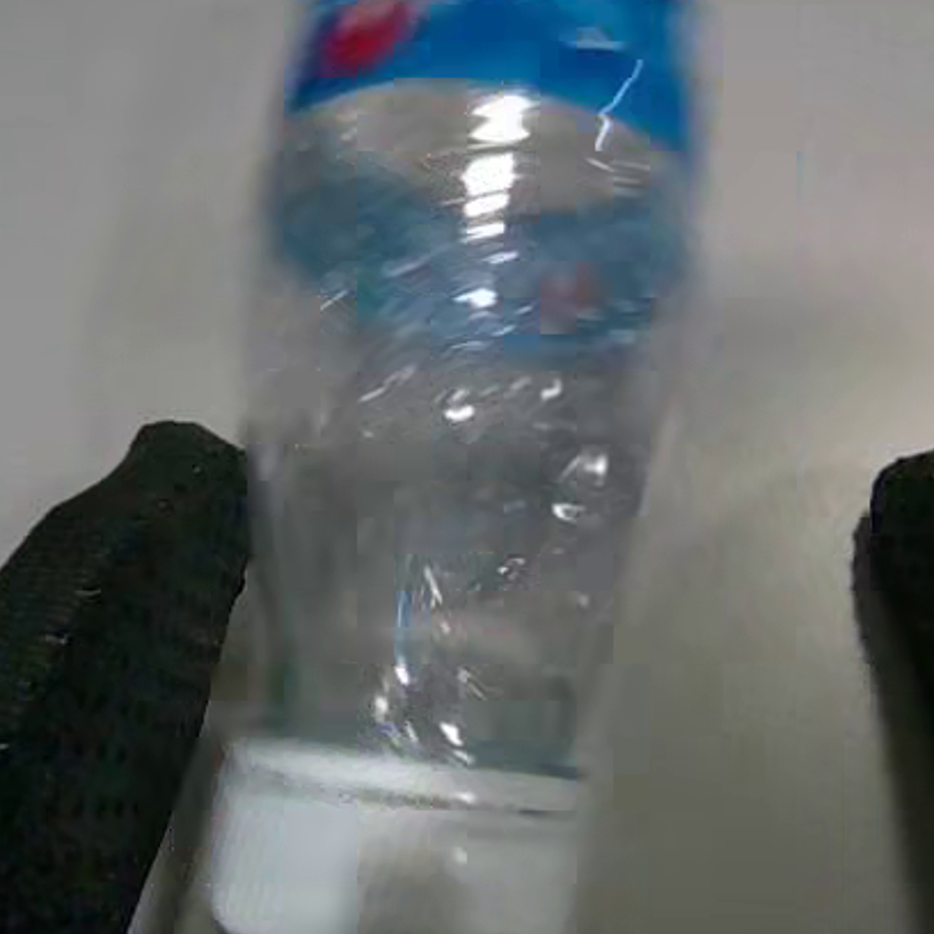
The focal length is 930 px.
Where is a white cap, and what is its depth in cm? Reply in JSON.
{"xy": [349, 852], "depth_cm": 7.2}
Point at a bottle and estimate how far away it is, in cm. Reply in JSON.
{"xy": [475, 268], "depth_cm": 8.6}
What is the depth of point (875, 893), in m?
0.091
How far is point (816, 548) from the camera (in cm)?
10.8
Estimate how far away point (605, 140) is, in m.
0.088
